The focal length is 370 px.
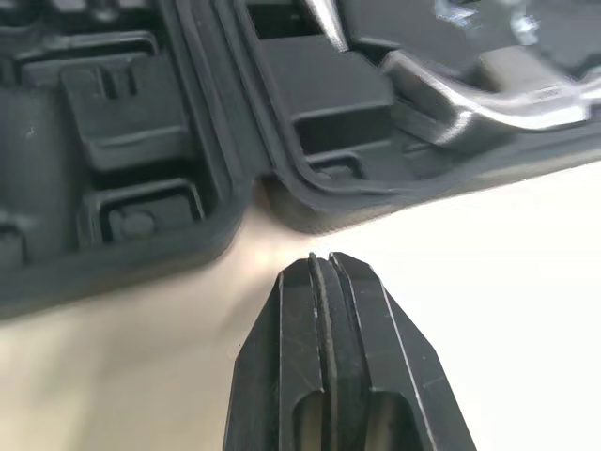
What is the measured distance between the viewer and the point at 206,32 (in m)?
0.12

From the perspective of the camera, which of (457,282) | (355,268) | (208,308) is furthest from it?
(457,282)

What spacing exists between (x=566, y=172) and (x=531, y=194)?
23 mm

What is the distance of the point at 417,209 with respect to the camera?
0.13 metres

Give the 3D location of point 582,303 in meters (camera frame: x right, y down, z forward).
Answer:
(0.103, 0.029, 0.135)

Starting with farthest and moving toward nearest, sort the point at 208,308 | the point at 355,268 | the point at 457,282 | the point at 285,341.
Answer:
the point at 457,282 > the point at 208,308 > the point at 355,268 > the point at 285,341

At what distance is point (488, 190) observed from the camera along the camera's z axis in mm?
142

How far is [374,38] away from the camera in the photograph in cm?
13.1

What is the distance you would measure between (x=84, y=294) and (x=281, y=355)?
0.188 feet

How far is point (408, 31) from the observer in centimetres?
13.6

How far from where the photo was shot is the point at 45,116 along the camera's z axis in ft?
0.36

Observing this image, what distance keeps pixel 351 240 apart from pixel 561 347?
8.2 cm

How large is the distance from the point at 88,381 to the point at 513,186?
0.522 ft

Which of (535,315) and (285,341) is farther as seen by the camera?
(535,315)

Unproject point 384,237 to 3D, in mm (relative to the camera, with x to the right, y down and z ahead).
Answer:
(28, 4, 127)

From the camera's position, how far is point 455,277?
12.8 centimetres

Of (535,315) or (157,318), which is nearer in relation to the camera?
(157,318)

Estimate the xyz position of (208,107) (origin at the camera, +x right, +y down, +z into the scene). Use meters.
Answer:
(-0.027, -0.034, 0.107)

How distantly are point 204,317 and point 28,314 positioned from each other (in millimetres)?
45

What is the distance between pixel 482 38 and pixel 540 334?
11.3 centimetres

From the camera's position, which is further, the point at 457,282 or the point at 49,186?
the point at 457,282

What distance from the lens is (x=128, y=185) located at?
0.11 metres

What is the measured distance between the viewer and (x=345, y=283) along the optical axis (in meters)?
0.08
